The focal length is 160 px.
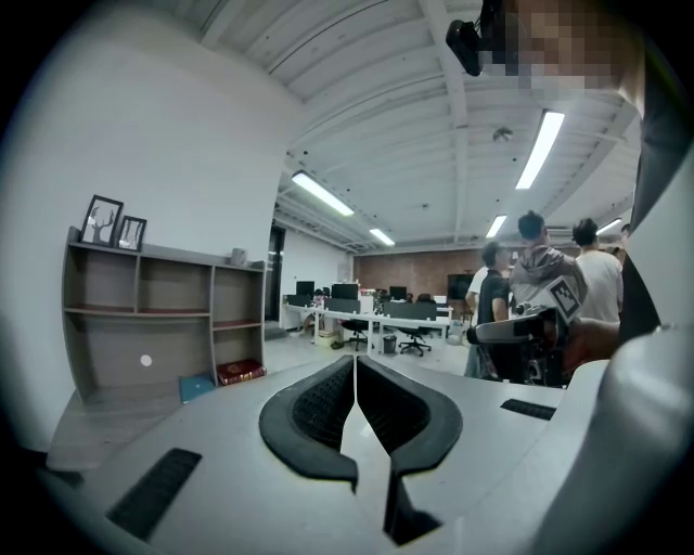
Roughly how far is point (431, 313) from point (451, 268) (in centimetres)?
296.8

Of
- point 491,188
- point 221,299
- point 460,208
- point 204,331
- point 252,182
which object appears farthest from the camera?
point 460,208

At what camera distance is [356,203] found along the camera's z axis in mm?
3083

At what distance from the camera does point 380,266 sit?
5.34m

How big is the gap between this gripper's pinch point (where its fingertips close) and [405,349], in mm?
3365

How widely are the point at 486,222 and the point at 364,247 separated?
11.809 feet

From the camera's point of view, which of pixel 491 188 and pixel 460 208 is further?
pixel 460 208

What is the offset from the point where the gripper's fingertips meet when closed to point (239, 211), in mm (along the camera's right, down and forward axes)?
(-633, -415, 674)

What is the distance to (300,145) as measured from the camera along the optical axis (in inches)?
65.79

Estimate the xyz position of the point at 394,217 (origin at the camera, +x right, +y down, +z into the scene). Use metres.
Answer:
(1.014, -1.375, 3.634)

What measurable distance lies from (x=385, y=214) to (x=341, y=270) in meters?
2.53

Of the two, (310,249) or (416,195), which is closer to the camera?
(416,195)

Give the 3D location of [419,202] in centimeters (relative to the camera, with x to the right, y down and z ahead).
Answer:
(132.5, -143.8, 289.0)

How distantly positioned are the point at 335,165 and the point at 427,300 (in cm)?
287.7

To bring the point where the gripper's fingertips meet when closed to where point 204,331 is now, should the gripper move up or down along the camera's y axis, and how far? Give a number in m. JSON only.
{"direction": "down", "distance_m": 0.211}

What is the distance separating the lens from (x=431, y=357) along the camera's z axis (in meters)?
2.56

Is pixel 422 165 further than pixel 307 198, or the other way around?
pixel 307 198

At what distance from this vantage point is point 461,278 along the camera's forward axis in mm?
4145

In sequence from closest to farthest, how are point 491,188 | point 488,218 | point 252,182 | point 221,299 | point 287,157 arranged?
point 221,299, point 252,182, point 287,157, point 491,188, point 488,218

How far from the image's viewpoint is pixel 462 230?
3.76m

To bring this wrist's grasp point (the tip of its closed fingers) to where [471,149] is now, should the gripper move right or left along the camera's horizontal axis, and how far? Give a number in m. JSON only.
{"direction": "right", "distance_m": 1.456}

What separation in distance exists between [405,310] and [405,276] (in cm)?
279.2

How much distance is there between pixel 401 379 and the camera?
0.07m

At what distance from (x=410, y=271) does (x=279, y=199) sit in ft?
13.25

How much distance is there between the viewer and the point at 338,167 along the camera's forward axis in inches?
74.77

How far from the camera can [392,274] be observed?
202.39 inches

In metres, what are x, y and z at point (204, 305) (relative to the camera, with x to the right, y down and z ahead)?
(-0.702, 0.139, 0.630)
